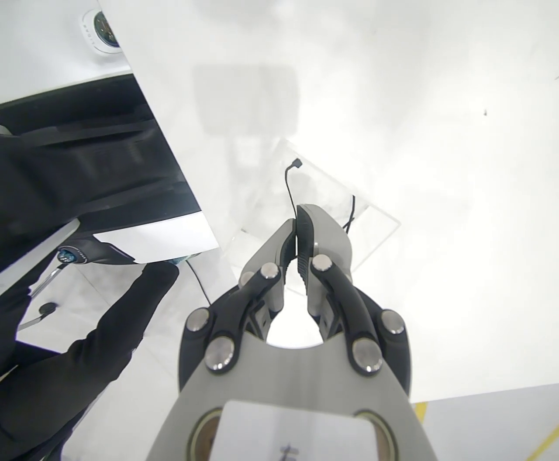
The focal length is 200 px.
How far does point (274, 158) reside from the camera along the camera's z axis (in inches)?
6.00

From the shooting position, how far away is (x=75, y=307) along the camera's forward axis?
3.586 feet

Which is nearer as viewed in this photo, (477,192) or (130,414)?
(477,192)

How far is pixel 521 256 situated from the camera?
20.0cm

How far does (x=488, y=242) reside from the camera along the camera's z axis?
19.1 cm

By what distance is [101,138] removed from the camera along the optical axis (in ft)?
1.41

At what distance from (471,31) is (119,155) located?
61.3 cm

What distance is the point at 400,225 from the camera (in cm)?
18.1

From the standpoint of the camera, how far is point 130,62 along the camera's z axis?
0.404 feet

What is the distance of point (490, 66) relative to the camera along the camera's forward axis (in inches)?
5.09

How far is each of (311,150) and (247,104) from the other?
0.182 feet

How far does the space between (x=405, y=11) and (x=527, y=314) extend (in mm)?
349

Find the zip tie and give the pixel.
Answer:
(287,185)

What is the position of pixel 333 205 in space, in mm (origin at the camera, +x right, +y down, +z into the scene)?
(33, -9, 171)

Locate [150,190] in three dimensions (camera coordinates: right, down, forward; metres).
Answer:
(-0.391, -0.068, 0.519)

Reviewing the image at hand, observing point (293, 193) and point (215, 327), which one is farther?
point (293, 193)

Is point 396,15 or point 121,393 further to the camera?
point 121,393

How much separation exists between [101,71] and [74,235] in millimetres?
415
